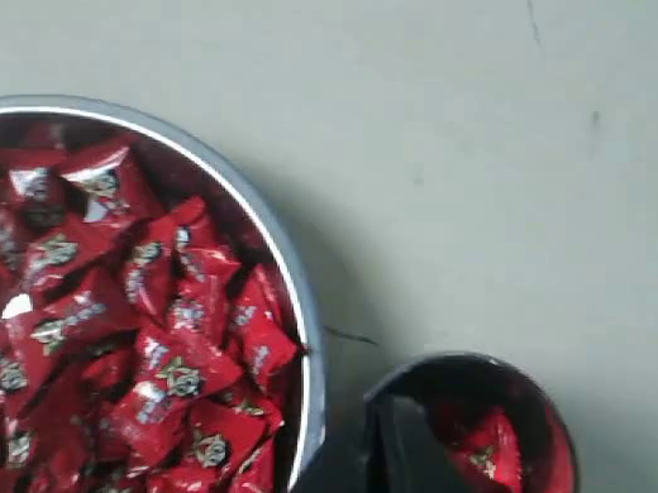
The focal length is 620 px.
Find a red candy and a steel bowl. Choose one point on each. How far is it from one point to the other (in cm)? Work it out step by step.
Red candy: at (103, 171), depth ≈ 24.7 cm
Steel bowl: at (182, 167), depth ≈ 24.2 cm
Difference in the image plane ≈ 3.3 cm
Depth difference = 24.7 - 24.2 = 0.5 cm
Distance = sqrt(difference in the image plane^2 + depth difference^2) = sqrt(3.3^2 + 0.5^2) = 3.3 cm
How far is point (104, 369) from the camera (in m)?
0.234
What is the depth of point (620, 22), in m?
0.291
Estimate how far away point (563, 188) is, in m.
0.271
